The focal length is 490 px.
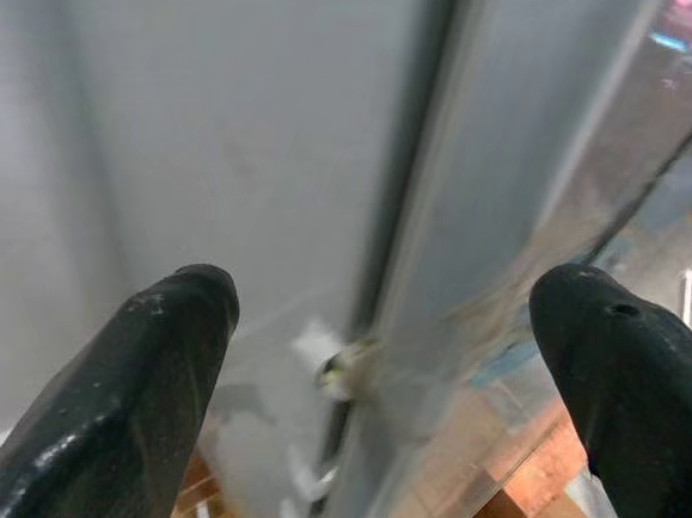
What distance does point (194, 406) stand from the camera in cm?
8.0

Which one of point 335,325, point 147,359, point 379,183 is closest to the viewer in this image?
point 147,359

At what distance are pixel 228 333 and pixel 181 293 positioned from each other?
2.3 cm

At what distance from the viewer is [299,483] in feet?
1.052

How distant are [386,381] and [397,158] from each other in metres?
0.095

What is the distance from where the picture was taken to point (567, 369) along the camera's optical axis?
0.087m

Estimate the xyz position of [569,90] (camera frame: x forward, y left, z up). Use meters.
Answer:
(0.102, -0.048, 0.036)

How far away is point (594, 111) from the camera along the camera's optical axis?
0.107m

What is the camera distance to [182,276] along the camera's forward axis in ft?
0.292

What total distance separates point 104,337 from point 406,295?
3.93 inches

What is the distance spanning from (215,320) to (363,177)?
0.065 meters

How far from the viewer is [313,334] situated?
205 millimetres

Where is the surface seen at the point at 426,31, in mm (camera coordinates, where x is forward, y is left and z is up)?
(109, -18, 51)

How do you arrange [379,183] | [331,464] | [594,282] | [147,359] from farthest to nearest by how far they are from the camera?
[331,464] → [379,183] → [594,282] → [147,359]

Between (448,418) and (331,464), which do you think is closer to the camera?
(448,418)

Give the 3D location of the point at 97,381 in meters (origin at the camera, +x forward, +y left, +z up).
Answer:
(0.060, 0.031, -0.015)

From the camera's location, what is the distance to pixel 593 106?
0.106m

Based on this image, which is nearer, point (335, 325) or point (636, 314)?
point (636, 314)

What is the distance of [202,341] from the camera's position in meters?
0.082

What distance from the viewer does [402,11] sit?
4.24 inches

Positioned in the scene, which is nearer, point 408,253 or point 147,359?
point 147,359
